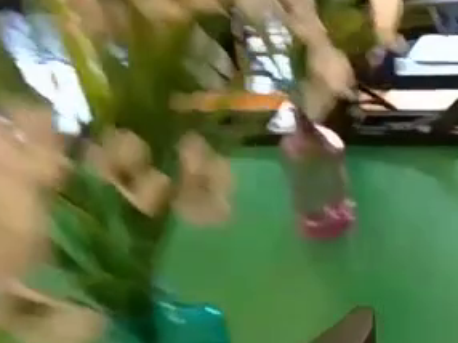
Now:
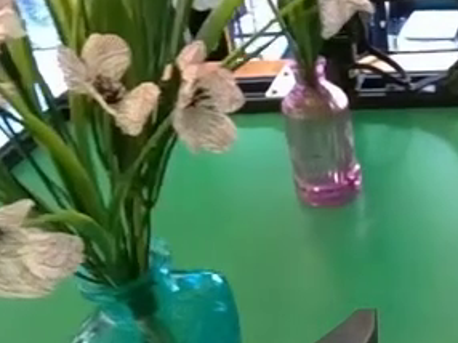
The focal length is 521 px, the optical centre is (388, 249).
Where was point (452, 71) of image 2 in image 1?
[445, 113]
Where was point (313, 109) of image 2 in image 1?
[310, 152]
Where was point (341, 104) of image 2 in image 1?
[337, 148]
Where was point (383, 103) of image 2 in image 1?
[381, 141]
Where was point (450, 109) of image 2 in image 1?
[444, 148]
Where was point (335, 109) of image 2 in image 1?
[331, 153]
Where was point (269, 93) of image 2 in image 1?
[270, 126]
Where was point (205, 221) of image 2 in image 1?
[210, 250]
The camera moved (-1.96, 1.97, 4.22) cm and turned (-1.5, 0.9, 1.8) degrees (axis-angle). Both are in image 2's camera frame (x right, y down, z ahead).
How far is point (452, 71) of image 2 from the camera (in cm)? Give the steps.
Match in image 1: (445, 113)
Lens distortion: small
Corrected for the turn = (445, 113) rotated by (1.5, -0.9, -1.8) degrees = (433, 97)
Parallax in y = 97 − 71 = 26 px
Pixels from centre = 97 − 249 = -152 px
Depth = (focal length × move down − pixels from centre × move ahead) / parallax = (521 × 1.97 − (-152) × 4.22) / 26 = (1026.37 − (-641.44)) / 26 = 1667.81 / 26 = 64.1 cm
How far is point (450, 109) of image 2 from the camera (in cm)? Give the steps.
Match in image 1: (444, 148)
Lens distortion: small
Corrected for the turn = (444, 148) rotated by (1.5, -0.9, -1.8) degrees = (433, 132)
Parallax in y = 132 − 109 = 23 px
Pixels from centre = 132 − 249 = -117 px
Depth = (focal length × move down − pixels from centre × move ahead) / parallax = (521 × 1.97 − (-117) × 4.22) / 23 = (1026.37 − (-493.74)) / 23 = 1520.11 / 23 = 66.1 cm
